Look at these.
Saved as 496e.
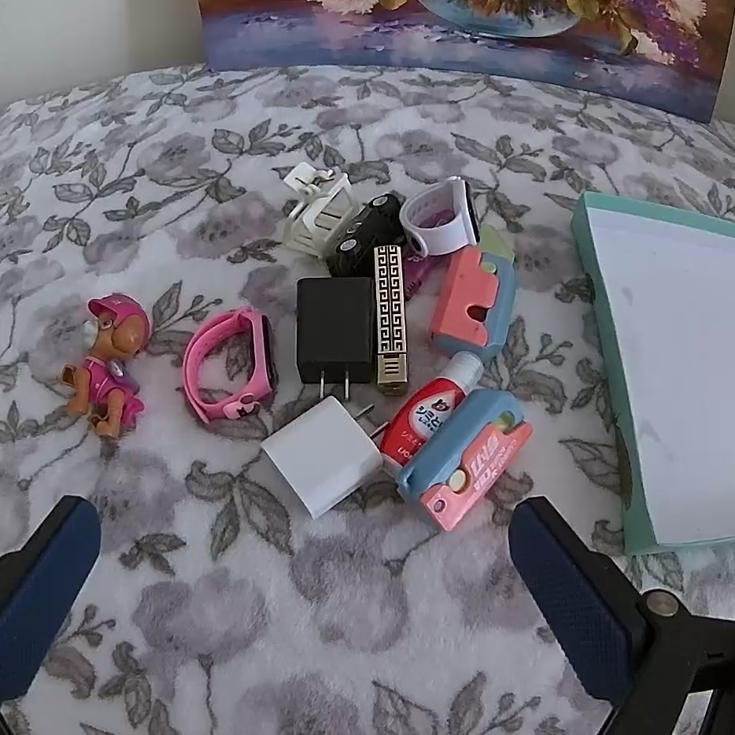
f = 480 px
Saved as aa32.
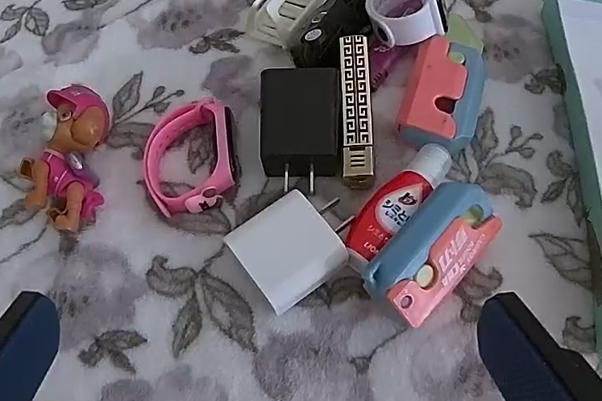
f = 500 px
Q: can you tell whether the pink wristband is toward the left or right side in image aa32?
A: Left.
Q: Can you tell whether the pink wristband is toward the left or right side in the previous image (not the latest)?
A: Left.
